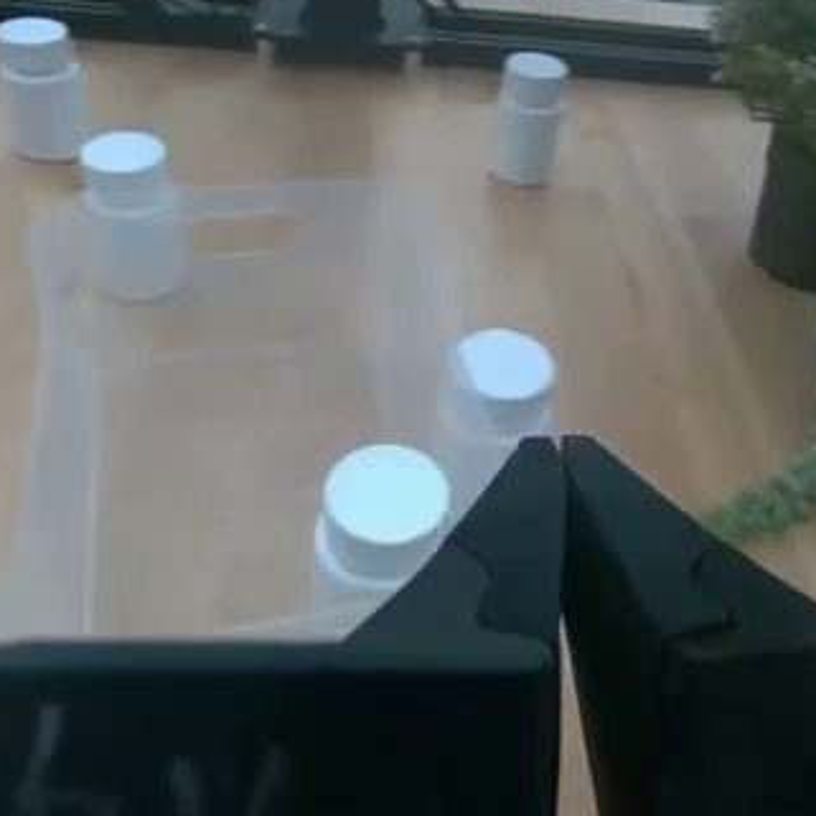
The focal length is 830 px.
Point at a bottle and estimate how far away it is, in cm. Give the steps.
Position in the image: (39, 67)
Edge pixels: (30, 18), (59, 160)
Size in the image = sqrt((59 - 30)^2 + (160 - 18)^2) = 145 px
True size ≈ 7.6 cm
Depth = focal length * true size / size in the image = 830 * 7.6 / 145 = 43.5 cm
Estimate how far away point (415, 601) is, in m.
0.065
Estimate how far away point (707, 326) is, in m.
0.432
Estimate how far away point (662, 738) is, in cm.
6.4
